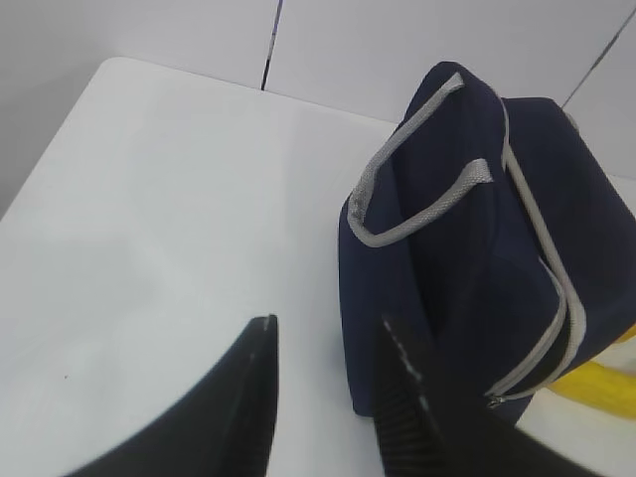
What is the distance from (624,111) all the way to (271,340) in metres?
0.735

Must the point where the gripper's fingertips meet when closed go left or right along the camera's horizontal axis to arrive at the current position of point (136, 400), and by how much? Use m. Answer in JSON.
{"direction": "left", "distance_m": 0.128}

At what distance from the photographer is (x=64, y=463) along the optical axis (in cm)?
30.4

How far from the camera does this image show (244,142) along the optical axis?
56.1 cm

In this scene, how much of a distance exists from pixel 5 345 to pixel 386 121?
0.510 m

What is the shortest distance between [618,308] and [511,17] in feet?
1.421

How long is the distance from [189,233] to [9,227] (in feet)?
0.467

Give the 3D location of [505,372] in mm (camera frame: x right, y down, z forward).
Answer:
(112, 89, 293)

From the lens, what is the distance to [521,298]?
0.269 m

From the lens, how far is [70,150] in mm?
481

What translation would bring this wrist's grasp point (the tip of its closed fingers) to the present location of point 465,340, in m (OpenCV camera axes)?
(0.085, 0.035, 0.173)

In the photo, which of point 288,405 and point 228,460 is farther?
point 288,405

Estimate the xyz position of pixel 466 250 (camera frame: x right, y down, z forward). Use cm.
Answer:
(8.6, 1.6, 28.4)

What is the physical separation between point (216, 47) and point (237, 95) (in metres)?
0.062

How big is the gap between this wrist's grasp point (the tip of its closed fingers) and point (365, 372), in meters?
0.256

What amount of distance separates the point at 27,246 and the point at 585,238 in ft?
1.333

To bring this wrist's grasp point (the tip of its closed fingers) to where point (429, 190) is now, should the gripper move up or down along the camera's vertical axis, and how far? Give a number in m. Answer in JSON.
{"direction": "up", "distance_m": 0.058}

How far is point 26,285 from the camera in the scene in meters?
0.374

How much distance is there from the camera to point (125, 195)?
1.512ft

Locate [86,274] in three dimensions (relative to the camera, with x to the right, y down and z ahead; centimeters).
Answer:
(-18.5, 4.2, 39.4)

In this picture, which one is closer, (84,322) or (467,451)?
(467,451)

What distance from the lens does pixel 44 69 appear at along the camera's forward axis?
24.72 inches

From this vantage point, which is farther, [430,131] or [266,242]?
[266,242]

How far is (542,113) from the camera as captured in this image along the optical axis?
0.374 m

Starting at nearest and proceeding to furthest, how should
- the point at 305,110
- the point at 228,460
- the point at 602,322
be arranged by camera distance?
1. the point at 228,460
2. the point at 602,322
3. the point at 305,110

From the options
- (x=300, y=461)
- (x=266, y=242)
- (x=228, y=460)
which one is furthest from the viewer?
(x=266, y=242)

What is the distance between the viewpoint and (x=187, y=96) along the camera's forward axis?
1.938ft
